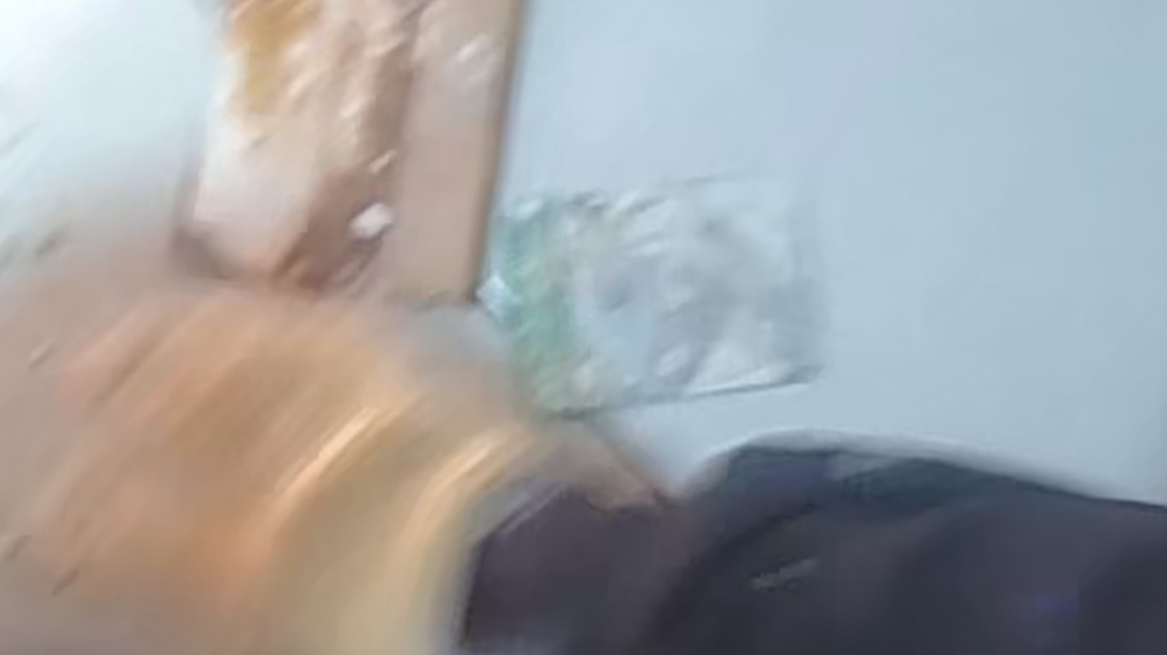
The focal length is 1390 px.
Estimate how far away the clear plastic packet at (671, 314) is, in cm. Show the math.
Endpoints: (478, 299), (818, 299)
Real span: about 12.7 cm
Span in pixels = 818 - 478 = 340 px
Distance = focal length * real span / span in pixels = 1390 * 12.7 / 340 = 51.9 cm
